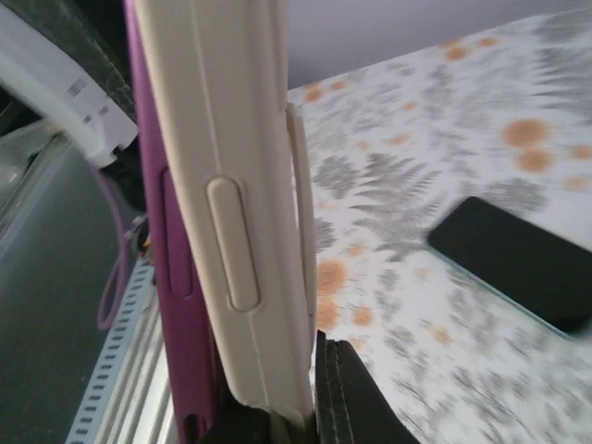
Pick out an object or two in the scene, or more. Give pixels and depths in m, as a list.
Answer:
- purple phone (168, 277): 0.055 m
- case (229, 186): 0.042 m

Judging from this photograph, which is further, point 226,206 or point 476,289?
point 476,289

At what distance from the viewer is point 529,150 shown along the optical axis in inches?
15.34

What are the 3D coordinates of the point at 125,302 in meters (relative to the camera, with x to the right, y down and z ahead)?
(-0.213, 0.101, 0.495)

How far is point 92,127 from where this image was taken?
0.381 metres

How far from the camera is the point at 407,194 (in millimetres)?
419

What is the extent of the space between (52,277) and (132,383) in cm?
27.6

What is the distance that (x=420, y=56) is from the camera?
21.50 inches

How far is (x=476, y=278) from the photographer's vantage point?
33.1cm

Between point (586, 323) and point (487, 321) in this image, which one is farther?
point (487, 321)

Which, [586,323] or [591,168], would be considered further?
[591,168]

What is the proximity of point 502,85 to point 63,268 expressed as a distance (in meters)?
0.649

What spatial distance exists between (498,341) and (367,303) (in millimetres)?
111

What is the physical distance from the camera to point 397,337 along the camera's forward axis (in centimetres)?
33.6

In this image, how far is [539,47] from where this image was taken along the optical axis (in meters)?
0.464

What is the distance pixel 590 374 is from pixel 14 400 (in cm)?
59.3

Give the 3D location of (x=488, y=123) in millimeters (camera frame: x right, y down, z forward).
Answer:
(210, -107, 430)

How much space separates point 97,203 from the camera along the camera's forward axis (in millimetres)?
668
